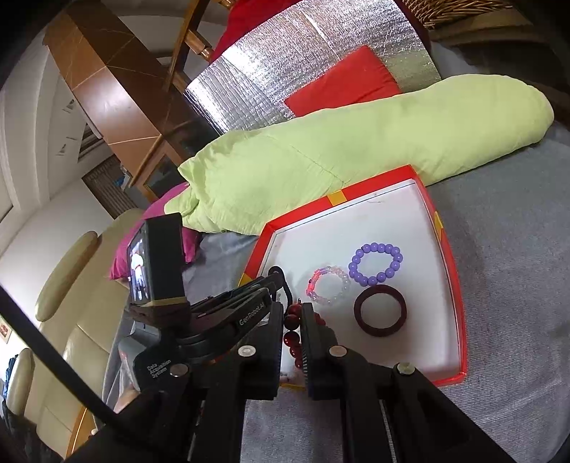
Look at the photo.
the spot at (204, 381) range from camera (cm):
6.1
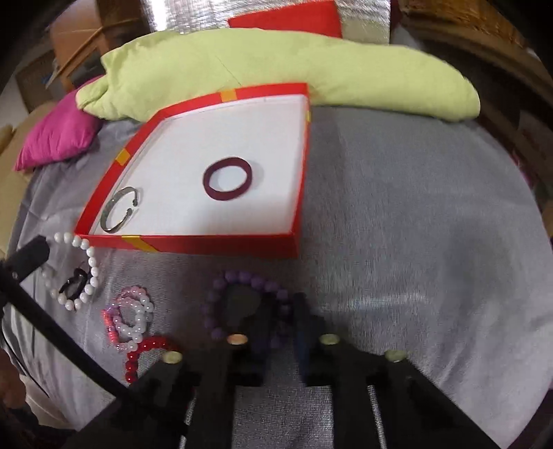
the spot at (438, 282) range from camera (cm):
11.9
